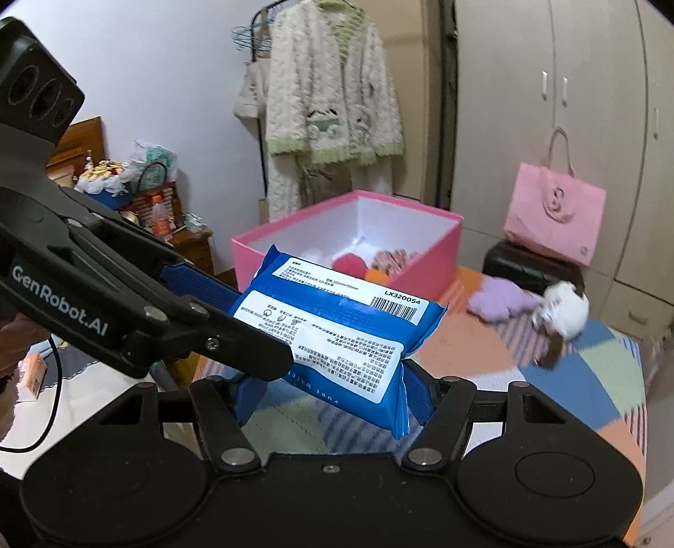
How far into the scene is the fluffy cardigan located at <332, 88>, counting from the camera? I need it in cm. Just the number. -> 95.1
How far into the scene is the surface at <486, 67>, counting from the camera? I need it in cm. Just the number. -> 83.3
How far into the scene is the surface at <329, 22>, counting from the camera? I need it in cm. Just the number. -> 86.2
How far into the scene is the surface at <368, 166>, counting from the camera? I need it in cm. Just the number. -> 128.9
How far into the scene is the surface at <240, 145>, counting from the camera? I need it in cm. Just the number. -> 147.2
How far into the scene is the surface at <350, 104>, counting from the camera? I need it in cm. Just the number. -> 103.4
